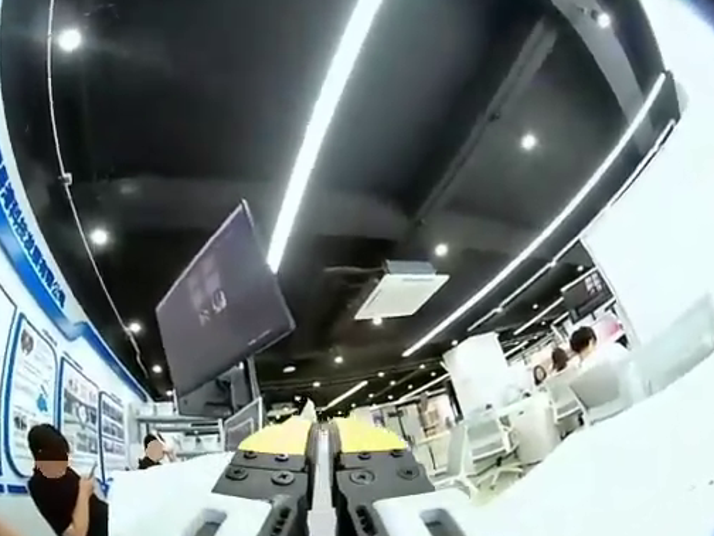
Which is nearest the camera out of the point at (111, 387) and the point at (157, 424)?
[A] the point at (111, 387)
[B] the point at (157, 424)
=> A
Which is nearest the camera out of the point at (374, 64) and the point at (424, 261)?
[A] the point at (424, 261)
[B] the point at (374, 64)
=> B
Which is nearest the camera out of the point at (267, 38) and the point at (492, 302)?
[A] the point at (492, 302)
[B] the point at (267, 38)
=> B
What's the depth of the point at (305, 311) in this frame?
[A] 27.8 ft
[B] 129.6 ft
[C] 12.9 ft
[D] 60.0 ft
=> C
Measure how far the point at (111, 387) and the point at (374, 64) are from each other.
[A] 14.5 ft
[B] 23.3 ft
=> A
Q: distance between the point at (424, 261) and the point at (267, 38)?
[A] 9.9 ft
[B] 4.7 ft
=> A
